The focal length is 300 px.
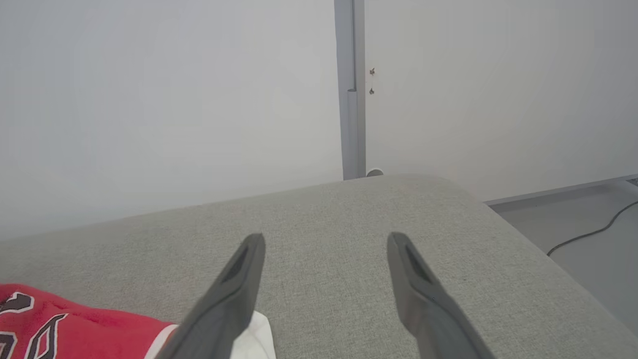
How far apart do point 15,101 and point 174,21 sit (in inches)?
11.10

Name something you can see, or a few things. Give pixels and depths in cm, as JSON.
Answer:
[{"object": "garment", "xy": [20, 350], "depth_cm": 20.4}]

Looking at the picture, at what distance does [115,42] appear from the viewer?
0.463 m

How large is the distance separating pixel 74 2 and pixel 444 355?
1.967 ft

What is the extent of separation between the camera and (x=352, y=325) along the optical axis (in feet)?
0.786

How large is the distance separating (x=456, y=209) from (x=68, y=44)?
1.987 ft

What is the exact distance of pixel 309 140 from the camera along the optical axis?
62.7 centimetres

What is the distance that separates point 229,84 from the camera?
0.538m

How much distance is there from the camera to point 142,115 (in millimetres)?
524

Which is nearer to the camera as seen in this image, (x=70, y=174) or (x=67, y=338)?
(x=67, y=338)

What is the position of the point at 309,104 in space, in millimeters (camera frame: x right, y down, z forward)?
(-18, -143, 591)

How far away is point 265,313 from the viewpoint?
255mm

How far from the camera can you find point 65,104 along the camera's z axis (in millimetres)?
484

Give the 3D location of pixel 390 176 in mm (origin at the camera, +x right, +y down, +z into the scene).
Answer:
(113, -4, 483)

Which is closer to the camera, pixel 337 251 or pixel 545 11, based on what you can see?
pixel 337 251

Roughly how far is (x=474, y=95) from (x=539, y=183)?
1.322 ft

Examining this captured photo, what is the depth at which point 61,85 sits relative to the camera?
1.539 ft

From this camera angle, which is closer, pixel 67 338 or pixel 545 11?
pixel 67 338
